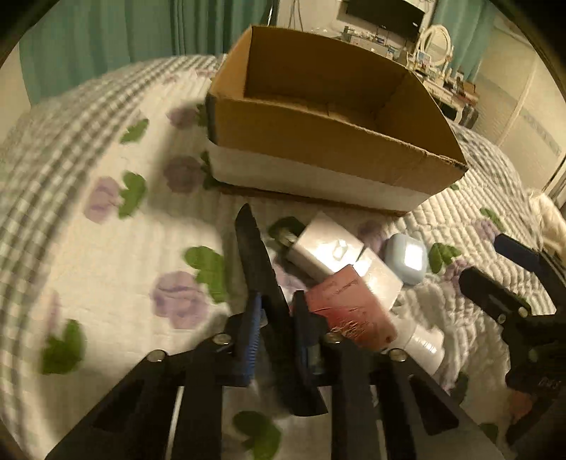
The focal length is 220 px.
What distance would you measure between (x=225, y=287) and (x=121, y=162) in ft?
0.52

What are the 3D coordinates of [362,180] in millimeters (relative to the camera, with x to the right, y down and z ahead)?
(71, -49, 160)

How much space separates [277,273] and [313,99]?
0.26 meters

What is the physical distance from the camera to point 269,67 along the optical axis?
0.714 ft

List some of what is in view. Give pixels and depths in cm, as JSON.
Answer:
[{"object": "pink case", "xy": [350, 308], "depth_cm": 13.8}, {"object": "long black flat box", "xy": [256, 255], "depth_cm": 14.9}, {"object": "white box", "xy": [325, 248], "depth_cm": 17.0}]

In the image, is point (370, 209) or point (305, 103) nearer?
point (370, 209)

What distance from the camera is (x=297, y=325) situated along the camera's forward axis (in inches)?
3.74

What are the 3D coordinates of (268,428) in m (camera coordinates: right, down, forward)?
(-0.004, 0.121, 0.103)

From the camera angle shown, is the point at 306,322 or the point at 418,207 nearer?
the point at 306,322

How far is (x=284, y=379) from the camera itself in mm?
107

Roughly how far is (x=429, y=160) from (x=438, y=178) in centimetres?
3.1

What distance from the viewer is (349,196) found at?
0.19 m

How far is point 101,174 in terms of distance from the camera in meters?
0.15

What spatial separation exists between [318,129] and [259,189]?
0.10 m

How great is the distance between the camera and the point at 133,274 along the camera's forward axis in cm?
13.6

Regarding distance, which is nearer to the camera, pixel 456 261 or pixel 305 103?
pixel 456 261

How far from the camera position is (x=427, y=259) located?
0.19 meters

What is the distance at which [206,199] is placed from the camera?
0.620ft
